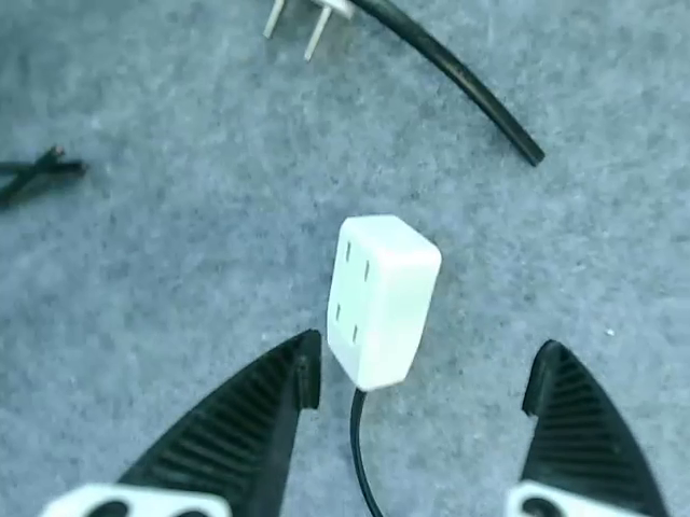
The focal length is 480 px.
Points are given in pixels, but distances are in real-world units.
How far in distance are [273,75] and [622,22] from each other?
0.329ft

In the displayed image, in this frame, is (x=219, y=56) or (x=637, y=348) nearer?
(x=219, y=56)

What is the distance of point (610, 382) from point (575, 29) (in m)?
0.121

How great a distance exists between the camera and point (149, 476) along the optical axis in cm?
8.0

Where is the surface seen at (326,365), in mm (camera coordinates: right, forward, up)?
(-11, 179, -39)

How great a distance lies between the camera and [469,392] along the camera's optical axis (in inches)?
7.13

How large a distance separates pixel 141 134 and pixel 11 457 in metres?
0.149

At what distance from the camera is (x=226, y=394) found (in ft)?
0.333

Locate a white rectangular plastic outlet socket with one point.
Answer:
(378, 295)

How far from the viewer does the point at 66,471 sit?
199 millimetres

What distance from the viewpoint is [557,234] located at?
159mm

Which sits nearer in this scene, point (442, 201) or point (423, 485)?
point (442, 201)

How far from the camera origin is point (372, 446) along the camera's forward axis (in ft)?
0.626

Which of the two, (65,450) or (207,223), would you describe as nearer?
(207,223)

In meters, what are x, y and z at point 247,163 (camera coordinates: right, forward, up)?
(-0.034, 0.153, 0.030)

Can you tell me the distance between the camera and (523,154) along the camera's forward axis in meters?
0.148

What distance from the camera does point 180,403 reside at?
18.6 centimetres

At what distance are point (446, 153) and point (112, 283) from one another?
0.397 feet
